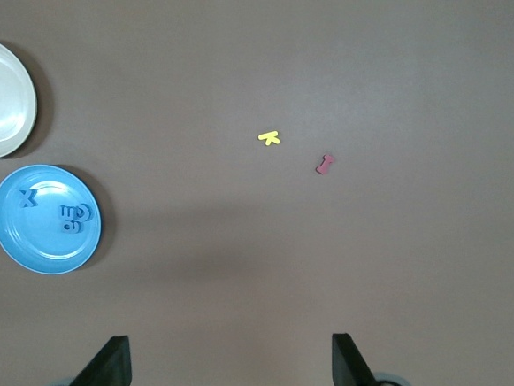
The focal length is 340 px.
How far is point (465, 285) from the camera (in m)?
0.61
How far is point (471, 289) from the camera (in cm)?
61.5
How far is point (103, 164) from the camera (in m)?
0.61
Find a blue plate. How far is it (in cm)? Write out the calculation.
Location: (45, 212)
Edge pixels: (5, 178), (86, 259)
Span in pixels = sqrt((86 - 5)**2 + (259 - 178)**2) = 115 px
Actual span ~ 20.0 cm
Distance from the camera = focal length * actual span / span in pixels = 340 * 20.0 / 115 = 59.1 cm
